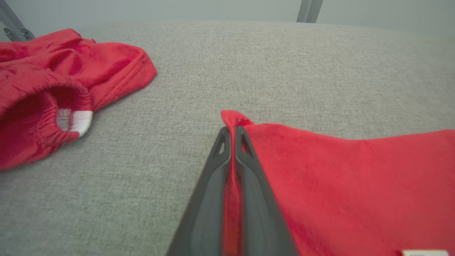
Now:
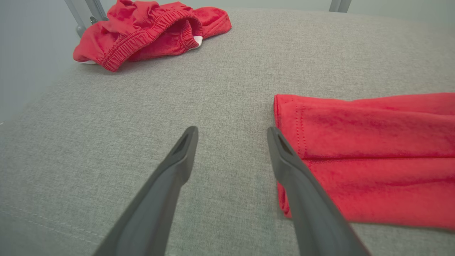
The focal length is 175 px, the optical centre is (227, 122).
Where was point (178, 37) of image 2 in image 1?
[34, 127]
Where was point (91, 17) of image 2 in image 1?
[6, 29]
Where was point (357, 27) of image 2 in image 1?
[351, 59]
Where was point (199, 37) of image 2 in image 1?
[86, 114]
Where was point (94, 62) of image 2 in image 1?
out of view
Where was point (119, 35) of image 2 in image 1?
out of view
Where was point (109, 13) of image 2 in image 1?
out of view
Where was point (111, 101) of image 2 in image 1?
out of view
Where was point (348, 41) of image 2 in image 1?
[345, 95]
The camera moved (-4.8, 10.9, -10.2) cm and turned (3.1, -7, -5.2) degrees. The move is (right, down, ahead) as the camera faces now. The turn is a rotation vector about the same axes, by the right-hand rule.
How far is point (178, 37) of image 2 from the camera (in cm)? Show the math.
Same point in image 1: (34, 127)
Lens distortion: too large to triangulate
Depth ≈ 22.4 cm
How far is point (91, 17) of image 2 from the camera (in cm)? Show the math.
Same point in image 1: (6, 29)
Lens distortion: too large to triangulate
Depth ≈ 67.9 cm
